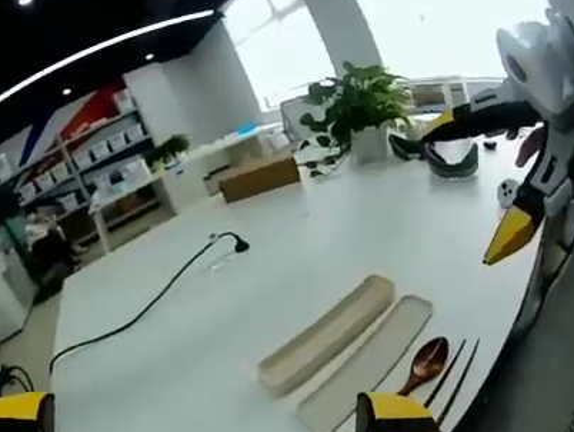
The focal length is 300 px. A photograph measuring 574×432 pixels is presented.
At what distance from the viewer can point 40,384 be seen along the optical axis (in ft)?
4.73

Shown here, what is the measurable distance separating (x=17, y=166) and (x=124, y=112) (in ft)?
8.26

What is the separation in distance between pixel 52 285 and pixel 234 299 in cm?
396.9

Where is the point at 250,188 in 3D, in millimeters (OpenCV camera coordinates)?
(-135, -106, 1137)

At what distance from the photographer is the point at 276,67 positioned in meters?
4.15

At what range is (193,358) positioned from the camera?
0.42m

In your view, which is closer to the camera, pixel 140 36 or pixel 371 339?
pixel 371 339

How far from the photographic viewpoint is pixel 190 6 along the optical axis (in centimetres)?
386.1

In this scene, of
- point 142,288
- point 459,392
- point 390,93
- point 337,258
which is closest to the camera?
point 459,392

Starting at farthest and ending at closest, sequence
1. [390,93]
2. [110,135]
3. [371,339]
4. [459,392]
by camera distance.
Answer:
[110,135]
[390,93]
[371,339]
[459,392]

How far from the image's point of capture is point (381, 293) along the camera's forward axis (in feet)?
1.43

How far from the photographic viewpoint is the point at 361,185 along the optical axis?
35.88 inches

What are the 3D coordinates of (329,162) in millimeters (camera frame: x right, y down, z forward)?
(157, -195, 1087)

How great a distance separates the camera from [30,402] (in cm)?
5.9

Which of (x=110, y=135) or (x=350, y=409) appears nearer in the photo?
(x=350, y=409)

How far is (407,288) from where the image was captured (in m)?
0.44

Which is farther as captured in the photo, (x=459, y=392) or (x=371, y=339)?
(x=371, y=339)

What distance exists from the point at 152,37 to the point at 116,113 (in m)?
1.68

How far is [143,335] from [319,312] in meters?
0.34

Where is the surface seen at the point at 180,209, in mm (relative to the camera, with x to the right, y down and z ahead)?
(-1142, -84, 3132)

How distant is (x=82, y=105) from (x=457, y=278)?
21.096 feet

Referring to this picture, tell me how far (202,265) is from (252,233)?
166 mm

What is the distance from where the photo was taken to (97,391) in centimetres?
37.8
